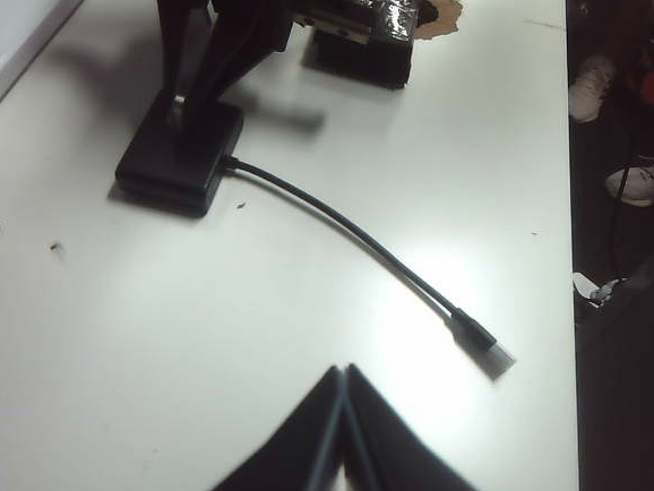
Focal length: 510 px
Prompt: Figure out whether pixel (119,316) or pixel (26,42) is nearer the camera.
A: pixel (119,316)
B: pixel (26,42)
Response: A: pixel (119,316)

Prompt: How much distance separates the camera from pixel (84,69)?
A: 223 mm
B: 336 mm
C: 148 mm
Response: B: 336 mm

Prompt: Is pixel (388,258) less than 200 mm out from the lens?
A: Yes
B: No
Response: B: No

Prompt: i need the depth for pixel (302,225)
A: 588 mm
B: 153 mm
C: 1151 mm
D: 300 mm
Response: D: 300 mm

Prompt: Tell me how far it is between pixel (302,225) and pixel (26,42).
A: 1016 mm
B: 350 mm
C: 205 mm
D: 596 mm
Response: C: 205 mm

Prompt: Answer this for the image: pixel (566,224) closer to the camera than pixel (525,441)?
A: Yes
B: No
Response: B: No

